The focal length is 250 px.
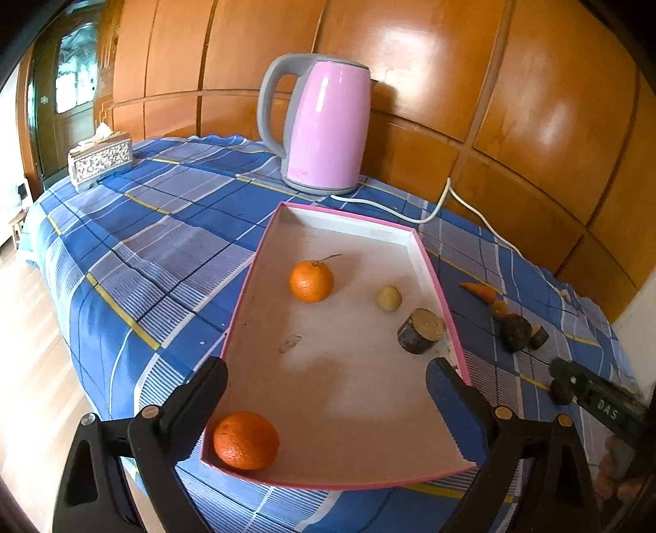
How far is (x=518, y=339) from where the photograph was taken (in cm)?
23.9

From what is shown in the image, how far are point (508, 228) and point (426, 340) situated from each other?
468 millimetres

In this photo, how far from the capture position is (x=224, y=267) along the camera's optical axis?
0.25 metres

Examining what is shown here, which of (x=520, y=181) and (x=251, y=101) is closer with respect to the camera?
(x=520, y=181)

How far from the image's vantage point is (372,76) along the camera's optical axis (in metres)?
0.39

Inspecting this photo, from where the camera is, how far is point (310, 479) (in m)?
0.13

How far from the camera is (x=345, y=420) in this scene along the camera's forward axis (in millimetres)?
161

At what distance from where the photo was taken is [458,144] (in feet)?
1.38

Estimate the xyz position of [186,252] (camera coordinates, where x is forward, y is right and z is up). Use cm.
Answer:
(25.5, -15.9, 3.7)

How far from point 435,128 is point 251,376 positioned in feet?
1.79

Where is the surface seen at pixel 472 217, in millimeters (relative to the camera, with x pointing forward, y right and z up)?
(477, 324, 152)

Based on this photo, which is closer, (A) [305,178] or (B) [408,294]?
(B) [408,294]

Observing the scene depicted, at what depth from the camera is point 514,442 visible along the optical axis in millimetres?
48

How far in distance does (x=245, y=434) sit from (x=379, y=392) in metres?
0.11

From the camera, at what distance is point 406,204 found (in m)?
0.46

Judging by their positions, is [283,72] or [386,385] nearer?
[386,385]

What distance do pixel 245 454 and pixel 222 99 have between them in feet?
2.64

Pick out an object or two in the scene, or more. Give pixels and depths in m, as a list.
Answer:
- small fruit [388, 299]: 0.238 m
- tray [403, 263]: 0.308 m
